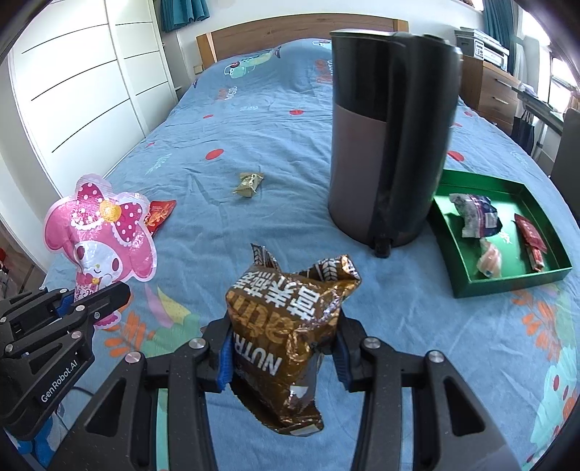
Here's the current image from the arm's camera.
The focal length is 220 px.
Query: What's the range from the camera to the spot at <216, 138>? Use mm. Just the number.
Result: 523
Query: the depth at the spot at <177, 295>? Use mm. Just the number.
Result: 244
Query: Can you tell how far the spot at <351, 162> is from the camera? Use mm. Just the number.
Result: 211
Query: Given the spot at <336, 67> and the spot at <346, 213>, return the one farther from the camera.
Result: spot at <346, 213>
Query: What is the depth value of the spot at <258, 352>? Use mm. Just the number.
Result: 78
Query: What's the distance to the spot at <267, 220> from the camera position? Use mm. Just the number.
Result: 297
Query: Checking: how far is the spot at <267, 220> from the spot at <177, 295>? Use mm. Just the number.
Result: 152
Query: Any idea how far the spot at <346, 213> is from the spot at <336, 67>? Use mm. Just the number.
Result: 168
